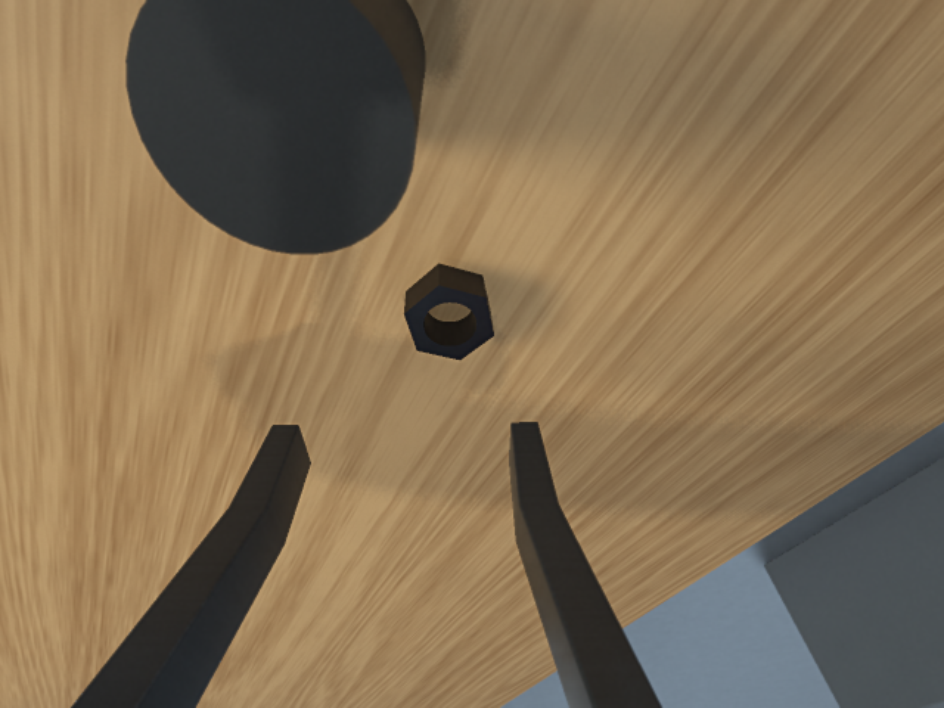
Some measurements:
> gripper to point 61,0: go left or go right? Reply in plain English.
To line up with point 61,0, the gripper must shift left.
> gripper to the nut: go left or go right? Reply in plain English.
To line up with the nut, the gripper must shift right.
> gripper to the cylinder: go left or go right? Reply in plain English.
To line up with the cylinder, the gripper must shift left.
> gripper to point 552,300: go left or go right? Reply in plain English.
To line up with point 552,300, the gripper must shift right.
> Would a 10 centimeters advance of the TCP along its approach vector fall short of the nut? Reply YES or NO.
NO
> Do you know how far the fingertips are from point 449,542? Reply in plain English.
Point 449,542 sits 19.8 centimeters from the gripper's fingertips.
